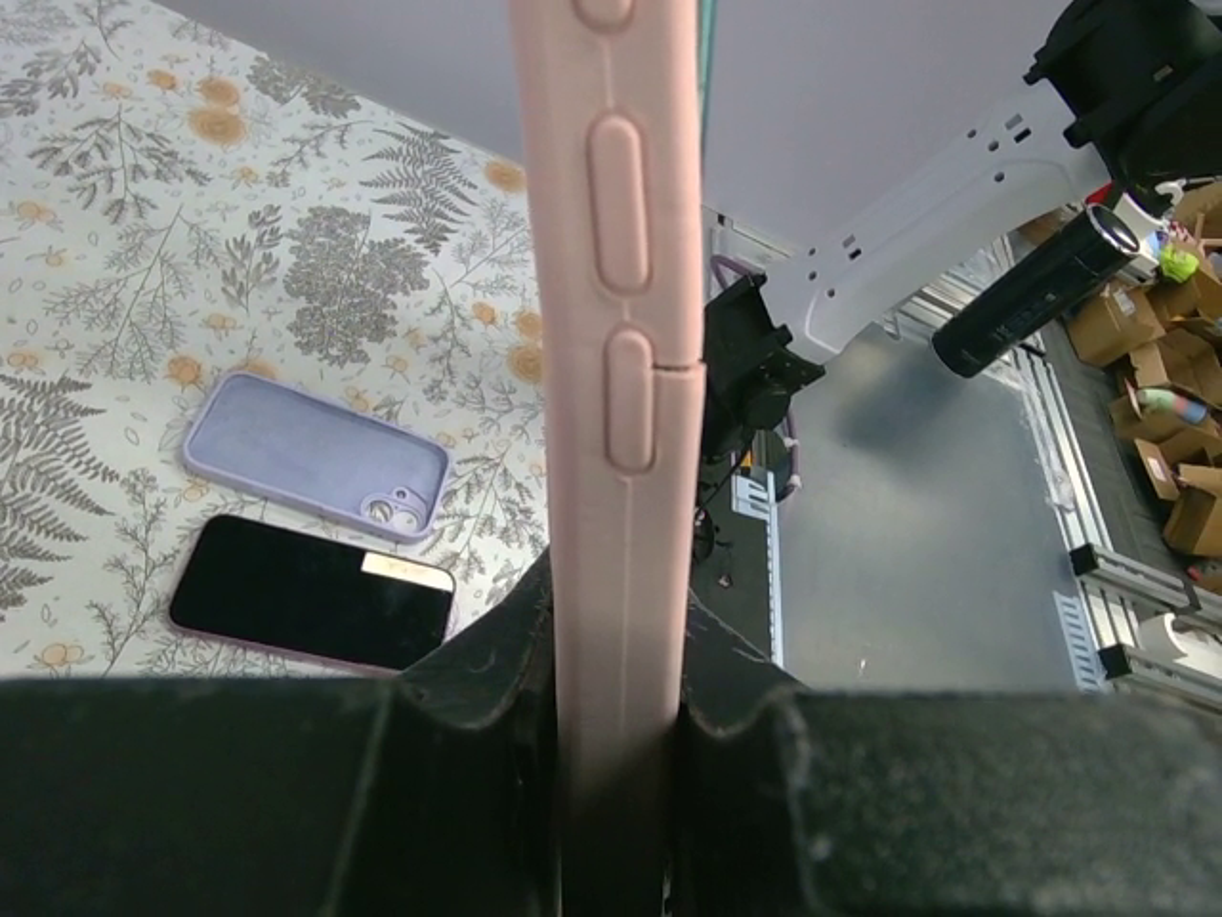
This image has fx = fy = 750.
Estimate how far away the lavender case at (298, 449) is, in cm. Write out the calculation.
True span ≈ 15.3 cm
Edge pixels: (200, 415), (439, 499)
Apparent span = sqrt((439 - 200)^2 + (499 - 415)^2) = 253 px
Distance from the camera = focal length * true span / apparent span = 750 * 15.3 / 253 = 45.4 cm
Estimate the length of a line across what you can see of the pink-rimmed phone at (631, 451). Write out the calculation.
True span ≈ 1.2 cm
Edge pixels: (548, 453), (697, 450)
Apparent span = sqrt((697 - 548)^2 + (453 - 450)^2) = 149 px
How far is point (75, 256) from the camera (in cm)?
46.9
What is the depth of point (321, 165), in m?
0.600
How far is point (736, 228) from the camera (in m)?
0.820
